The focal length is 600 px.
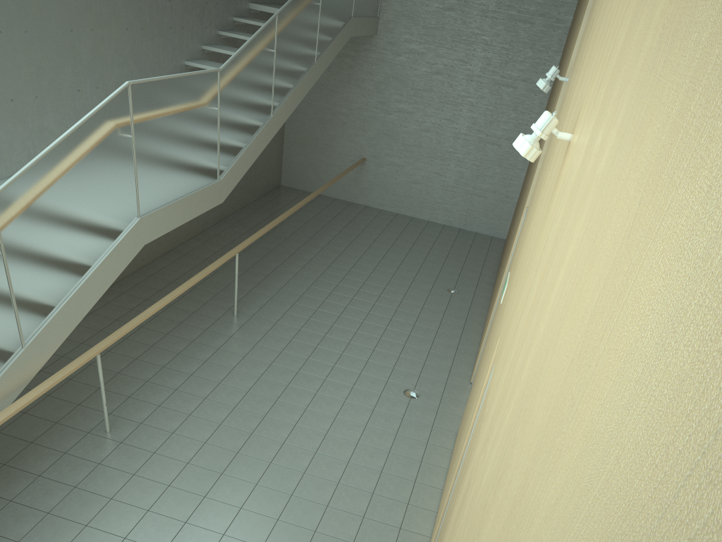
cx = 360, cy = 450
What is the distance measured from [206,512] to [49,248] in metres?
2.22

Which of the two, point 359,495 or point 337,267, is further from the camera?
point 337,267

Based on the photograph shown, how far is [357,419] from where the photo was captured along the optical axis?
6.16 metres

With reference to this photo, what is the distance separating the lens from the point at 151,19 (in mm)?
6937

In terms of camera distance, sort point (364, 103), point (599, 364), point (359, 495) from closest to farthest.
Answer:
point (599, 364) < point (359, 495) < point (364, 103)

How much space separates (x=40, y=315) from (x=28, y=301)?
0.55 feet

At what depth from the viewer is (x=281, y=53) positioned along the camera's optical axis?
22.8 feet

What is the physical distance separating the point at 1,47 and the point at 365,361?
443 centimetres

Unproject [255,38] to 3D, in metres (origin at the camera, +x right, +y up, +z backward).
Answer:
(-1.10, 4.29, -6.24)

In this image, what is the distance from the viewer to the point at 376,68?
419 inches

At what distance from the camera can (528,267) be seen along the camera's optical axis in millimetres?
2732

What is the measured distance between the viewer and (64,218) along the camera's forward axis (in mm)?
4273

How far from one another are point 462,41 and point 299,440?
839 centimetres

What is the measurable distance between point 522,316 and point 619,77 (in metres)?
0.91

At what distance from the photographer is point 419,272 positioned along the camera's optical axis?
31.6 ft

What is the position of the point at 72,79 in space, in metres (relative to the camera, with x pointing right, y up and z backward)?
(-2.91, 3.73, -6.03)

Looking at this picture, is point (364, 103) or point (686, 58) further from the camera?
point (364, 103)

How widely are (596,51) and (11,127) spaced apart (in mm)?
5324

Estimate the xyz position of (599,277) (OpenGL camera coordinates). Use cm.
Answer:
(38, 27, -95)

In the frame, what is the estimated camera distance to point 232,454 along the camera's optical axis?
214 inches

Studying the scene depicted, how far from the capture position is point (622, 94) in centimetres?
130

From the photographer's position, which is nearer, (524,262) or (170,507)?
(524,262)

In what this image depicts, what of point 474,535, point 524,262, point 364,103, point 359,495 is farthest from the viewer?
point 364,103
